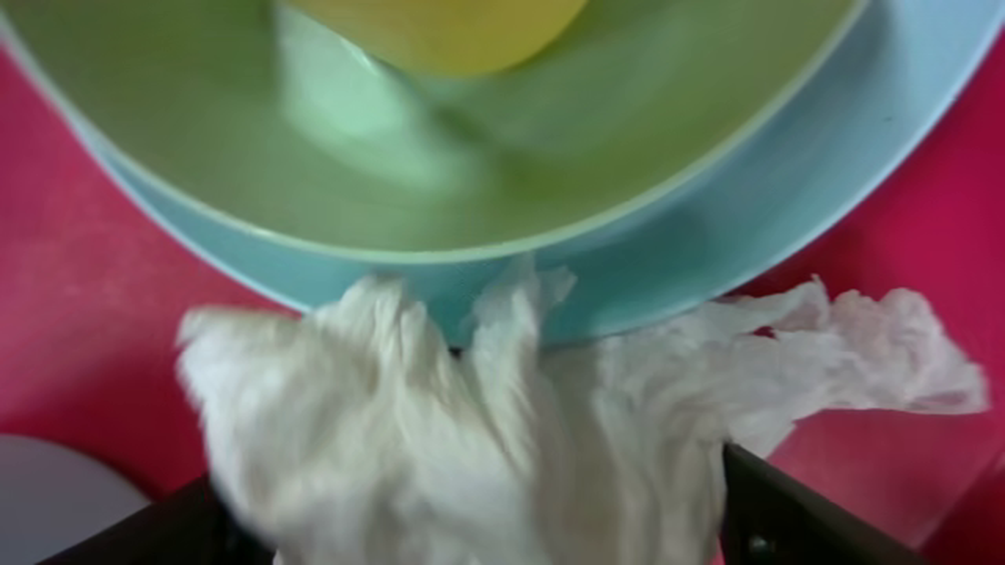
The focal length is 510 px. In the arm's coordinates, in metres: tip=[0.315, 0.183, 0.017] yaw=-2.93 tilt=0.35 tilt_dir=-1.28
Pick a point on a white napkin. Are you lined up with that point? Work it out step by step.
White napkin: at (507, 455)
Spot straight below the gripper: (496, 467)
Offset right in the image ≈ 0.003 m
Offset up in the image ≈ 0.013 m
Image right, in the arm's axes = (cos(yaw), sin(yaw)) = (cos(-2.93), sin(-2.93)) = (-0.978, -0.210)
Image up, in the arm's axes = (-sin(yaw), cos(yaw)) = (0.210, -0.978)
Move = offset right × image right + offset up × image up = 0.003 × (-0.978, -0.210) + 0.013 × (0.210, -0.978) = (0.000, -0.013) m
Target = tip + move = (0.315, 0.183) + (0.000, -0.013) = (0.315, 0.170) m
Distance to move = √(0.000² + (-0.013)²) = 0.013 m
Lined up (within 0.02 m)? 0.013 < 0.02, so yes
